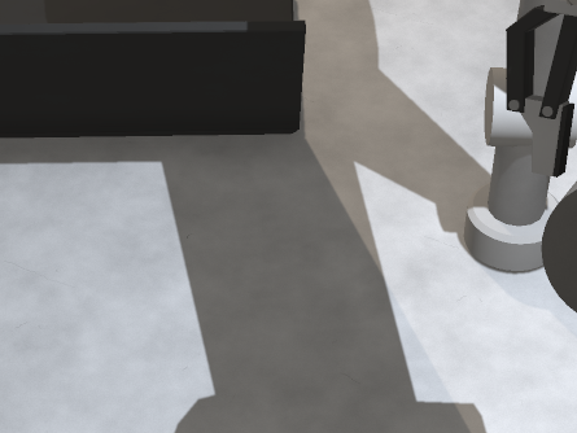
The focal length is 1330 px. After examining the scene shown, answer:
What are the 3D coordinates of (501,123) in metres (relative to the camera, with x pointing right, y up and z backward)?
(0.143, 0.062, -0.896)

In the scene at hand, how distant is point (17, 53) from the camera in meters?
0.934

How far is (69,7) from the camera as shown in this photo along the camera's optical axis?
47.92 inches

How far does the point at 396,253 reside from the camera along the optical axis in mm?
994

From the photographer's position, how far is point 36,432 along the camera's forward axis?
867 mm

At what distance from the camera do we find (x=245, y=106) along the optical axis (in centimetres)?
104.1

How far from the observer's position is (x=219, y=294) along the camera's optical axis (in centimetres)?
96.1

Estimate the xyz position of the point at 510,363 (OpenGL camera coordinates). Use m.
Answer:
(0.152, -0.101, -0.913)

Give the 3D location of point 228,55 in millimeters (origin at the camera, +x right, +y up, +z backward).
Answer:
(-42, 114, -944)

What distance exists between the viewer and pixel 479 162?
1.073m

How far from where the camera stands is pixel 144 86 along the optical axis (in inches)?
39.22

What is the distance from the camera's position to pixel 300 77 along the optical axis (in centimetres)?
98.6
